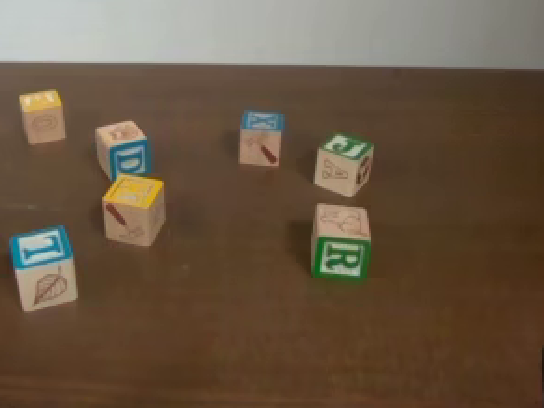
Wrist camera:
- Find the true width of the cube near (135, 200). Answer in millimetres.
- 36 mm
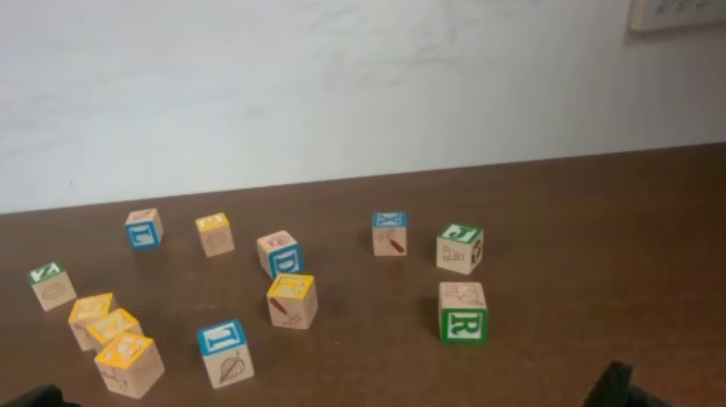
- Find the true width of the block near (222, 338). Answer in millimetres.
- 29 mm
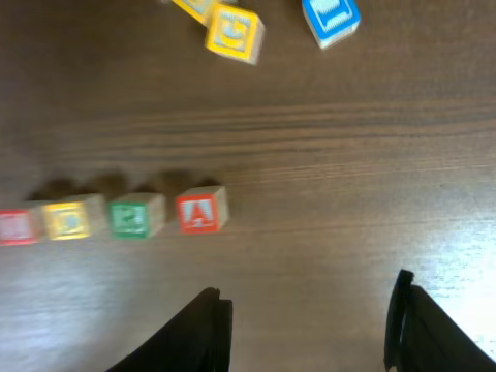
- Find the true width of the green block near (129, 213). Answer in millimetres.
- 31 mm
